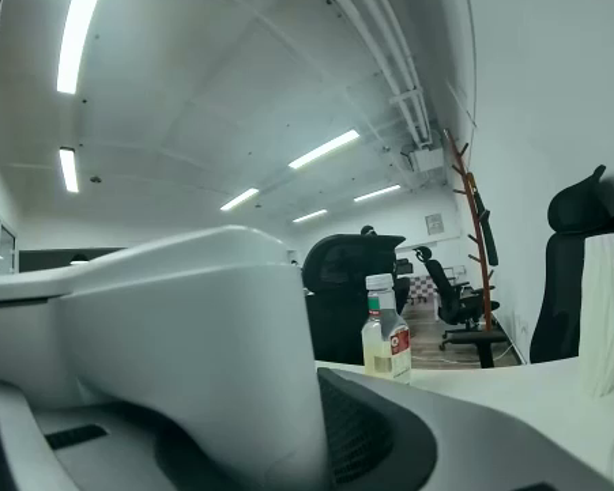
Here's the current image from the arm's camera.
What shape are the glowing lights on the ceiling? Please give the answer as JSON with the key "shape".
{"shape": "long rectangle"}

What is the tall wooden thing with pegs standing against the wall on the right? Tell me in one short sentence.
It is a coat rack.

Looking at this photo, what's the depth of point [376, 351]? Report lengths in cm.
Close to 27 cm.

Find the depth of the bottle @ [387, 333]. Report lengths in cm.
Its depth is about 26 cm.

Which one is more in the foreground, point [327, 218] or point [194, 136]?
Point [194, 136] is closer.

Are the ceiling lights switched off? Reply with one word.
No

